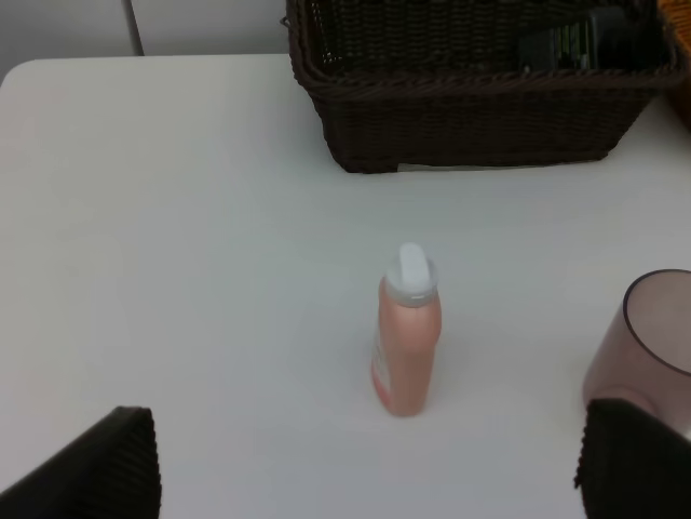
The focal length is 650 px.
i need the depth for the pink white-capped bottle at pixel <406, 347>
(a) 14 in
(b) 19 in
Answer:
(a)
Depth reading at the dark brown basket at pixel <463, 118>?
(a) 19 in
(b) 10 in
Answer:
(a)
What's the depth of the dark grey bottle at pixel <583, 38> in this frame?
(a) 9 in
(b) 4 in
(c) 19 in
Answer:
(c)
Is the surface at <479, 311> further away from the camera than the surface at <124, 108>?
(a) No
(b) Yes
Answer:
(a)
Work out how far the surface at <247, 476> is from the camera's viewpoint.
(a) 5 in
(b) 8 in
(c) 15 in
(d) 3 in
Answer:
(c)
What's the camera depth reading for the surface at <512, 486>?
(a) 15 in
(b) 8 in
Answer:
(a)
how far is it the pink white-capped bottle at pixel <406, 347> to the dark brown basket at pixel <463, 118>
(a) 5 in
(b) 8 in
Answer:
(b)
